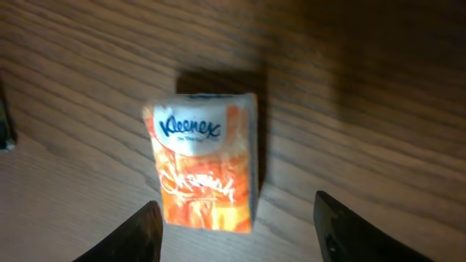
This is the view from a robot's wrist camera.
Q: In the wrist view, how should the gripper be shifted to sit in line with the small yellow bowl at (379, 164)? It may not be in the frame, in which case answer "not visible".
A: not visible
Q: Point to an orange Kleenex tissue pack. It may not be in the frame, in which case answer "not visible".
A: (204, 164)
